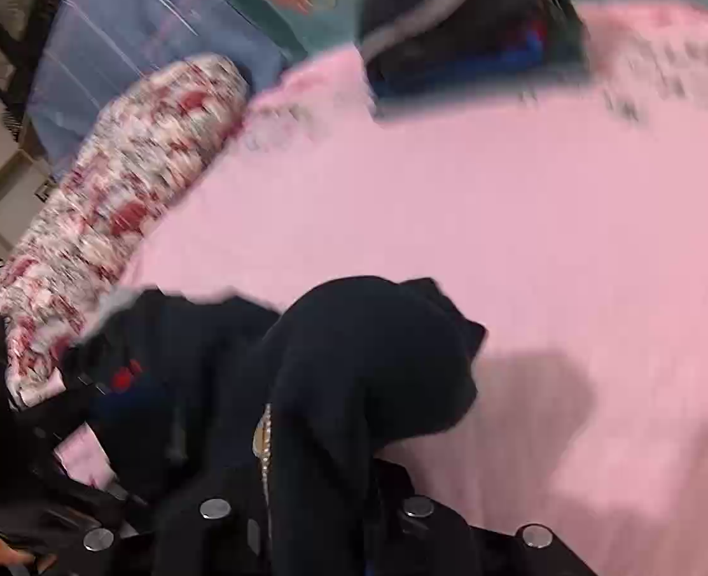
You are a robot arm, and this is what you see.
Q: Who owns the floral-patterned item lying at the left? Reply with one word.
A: Unknown
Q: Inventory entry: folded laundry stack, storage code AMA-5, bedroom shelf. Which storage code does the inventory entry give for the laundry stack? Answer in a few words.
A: AMA-5
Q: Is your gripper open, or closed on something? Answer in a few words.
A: Closed on something
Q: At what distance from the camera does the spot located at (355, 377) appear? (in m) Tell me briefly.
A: The camera is 0.091 m from the spot located at (355, 377).
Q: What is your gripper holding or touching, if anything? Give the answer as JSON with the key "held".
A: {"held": "dark fabric item with a zipper"}
